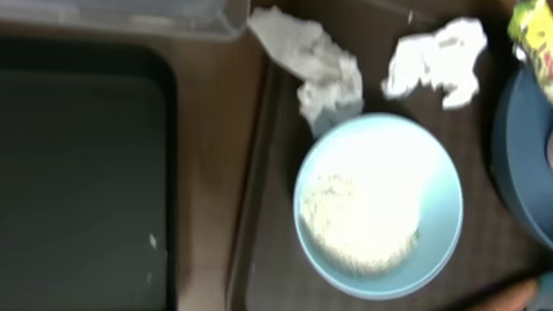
Operator: Using clock directions with 12 straight ahead, is the bowl seen at (377, 147) nearer 3 o'clock or 9 o'clock for someone in front of the camera facing it?
A: 9 o'clock
B: 3 o'clock
Robot: A
Operator: Does dragging the black tray seen at (45, 112) rightward take it away from the middle of the image?
A: no
B: yes
Robot: A
